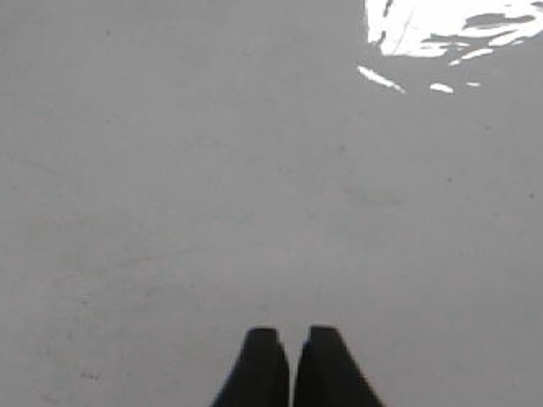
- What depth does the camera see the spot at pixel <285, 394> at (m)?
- 0.094 m
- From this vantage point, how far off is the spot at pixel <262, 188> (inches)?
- 8.7 in
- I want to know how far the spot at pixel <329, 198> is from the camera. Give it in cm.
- 21.7 cm
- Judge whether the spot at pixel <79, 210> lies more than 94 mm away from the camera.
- Yes
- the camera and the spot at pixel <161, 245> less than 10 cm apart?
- No
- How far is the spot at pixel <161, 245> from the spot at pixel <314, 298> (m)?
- 0.045 m
